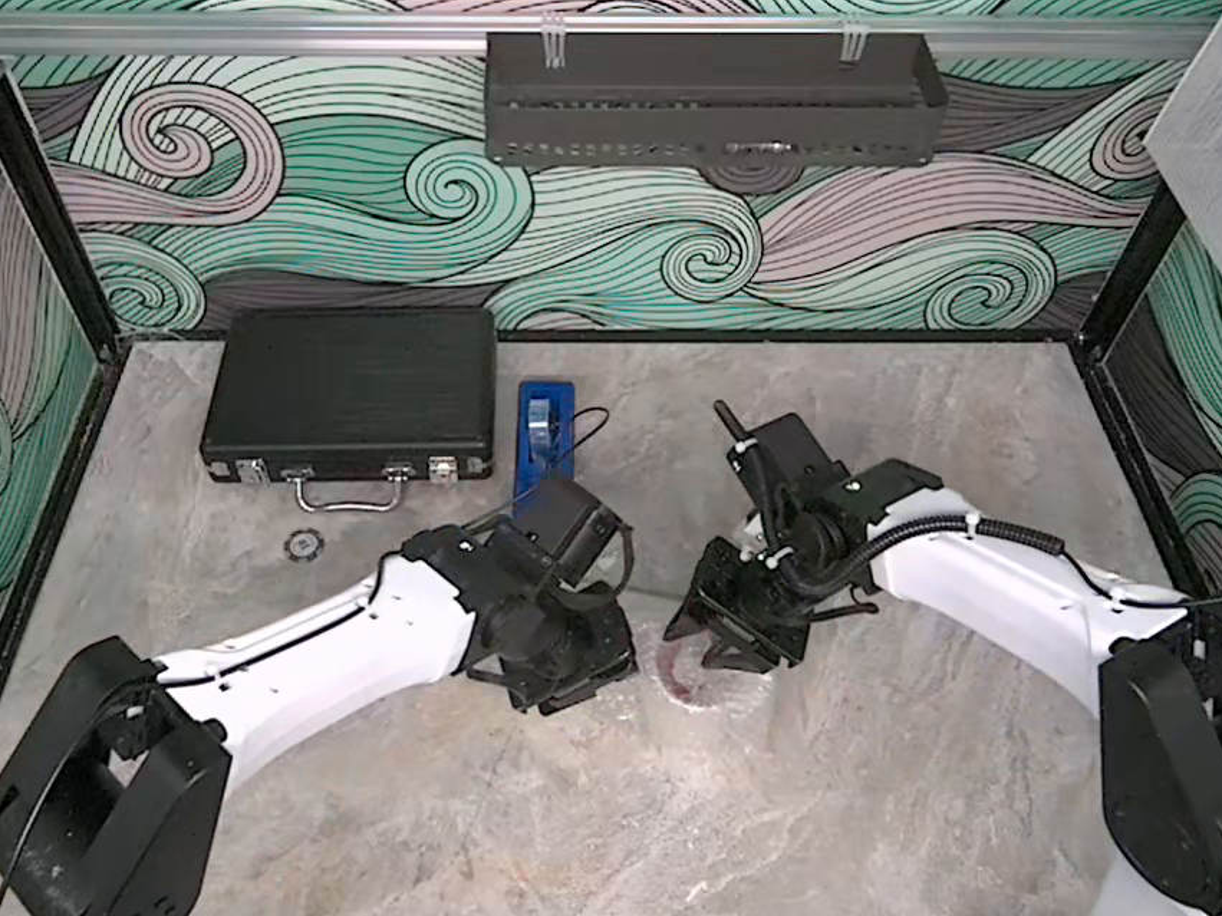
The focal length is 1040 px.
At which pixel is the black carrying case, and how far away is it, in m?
(283, 402), 1.101 m
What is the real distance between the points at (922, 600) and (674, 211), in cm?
62.0
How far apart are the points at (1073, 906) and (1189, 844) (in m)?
0.42
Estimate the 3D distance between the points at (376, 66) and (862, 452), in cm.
64.5
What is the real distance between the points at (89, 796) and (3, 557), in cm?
67.8
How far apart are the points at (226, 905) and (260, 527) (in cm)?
36.5
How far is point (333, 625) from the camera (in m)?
0.55
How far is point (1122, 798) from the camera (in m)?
0.50
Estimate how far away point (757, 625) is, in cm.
79.2
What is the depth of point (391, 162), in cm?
110.9
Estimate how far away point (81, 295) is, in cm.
121.0
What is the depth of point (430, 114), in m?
1.07
